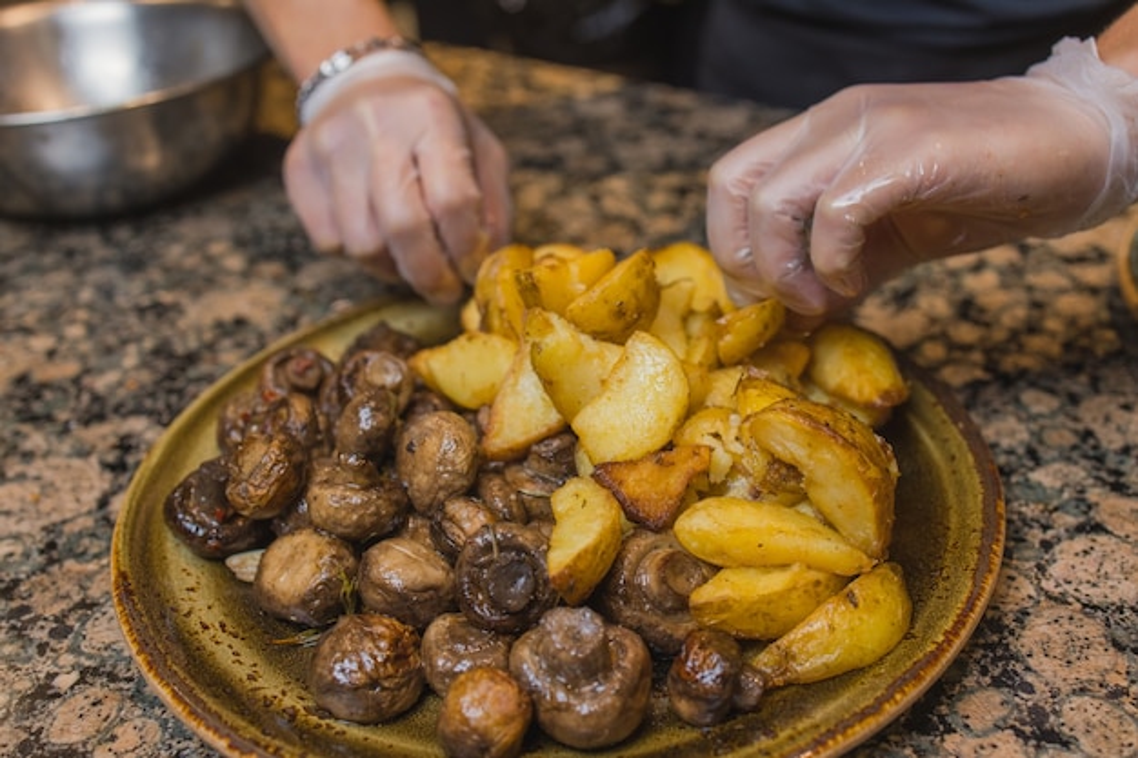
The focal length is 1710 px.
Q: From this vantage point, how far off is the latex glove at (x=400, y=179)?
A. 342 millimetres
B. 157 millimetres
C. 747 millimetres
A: C.
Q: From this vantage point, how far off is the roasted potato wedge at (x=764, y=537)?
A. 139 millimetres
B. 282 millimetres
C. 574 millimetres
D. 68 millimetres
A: C.
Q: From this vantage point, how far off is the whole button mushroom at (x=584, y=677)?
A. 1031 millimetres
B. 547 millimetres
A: B.
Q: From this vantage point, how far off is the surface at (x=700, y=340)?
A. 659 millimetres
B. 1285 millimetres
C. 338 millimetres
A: A.
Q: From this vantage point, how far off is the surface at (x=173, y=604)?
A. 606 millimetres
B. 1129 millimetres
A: A.
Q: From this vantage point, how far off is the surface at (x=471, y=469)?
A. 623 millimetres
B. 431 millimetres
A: A.
